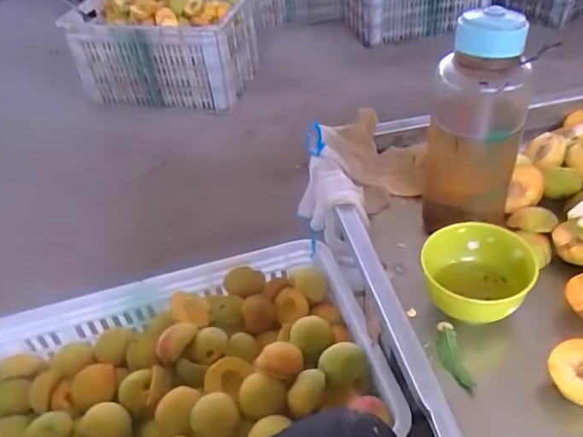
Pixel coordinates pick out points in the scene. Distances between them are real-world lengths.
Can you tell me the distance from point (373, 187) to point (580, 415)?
1.180 ft

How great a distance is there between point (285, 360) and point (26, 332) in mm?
375

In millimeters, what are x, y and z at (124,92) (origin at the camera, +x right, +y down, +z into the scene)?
(-536, -404, 1769)

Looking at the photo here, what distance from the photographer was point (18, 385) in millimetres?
728

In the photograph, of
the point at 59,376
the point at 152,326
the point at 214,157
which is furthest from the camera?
the point at 214,157

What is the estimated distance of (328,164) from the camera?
666 millimetres

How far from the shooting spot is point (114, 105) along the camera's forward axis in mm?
1913

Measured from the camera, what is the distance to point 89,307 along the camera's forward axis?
2.529ft

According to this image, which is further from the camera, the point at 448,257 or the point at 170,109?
the point at 170,109

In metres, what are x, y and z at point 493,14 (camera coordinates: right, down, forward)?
(0.191, -0.191, 0.495)

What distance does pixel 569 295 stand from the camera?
0.508 meters

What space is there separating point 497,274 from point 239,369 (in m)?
0.350

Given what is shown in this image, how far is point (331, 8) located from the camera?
2.225 m

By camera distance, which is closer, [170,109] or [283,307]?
[283,307]

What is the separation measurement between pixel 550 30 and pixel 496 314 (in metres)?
1.889

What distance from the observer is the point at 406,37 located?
2032mm

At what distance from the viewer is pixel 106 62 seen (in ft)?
5.325

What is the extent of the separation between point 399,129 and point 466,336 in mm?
315

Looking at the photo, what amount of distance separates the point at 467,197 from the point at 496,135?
0.119 m

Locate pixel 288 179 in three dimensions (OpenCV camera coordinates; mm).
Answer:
(-6, -98, 1374)

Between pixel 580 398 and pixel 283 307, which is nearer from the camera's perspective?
pixel 580 398

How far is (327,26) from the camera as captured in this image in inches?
93.44

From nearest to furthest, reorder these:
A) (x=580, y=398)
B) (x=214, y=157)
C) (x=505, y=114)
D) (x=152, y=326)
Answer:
1. (x=580, y=398)
2. (x=505, y=114)
3. (x=152, y=326)
4. (x=214, y=157)
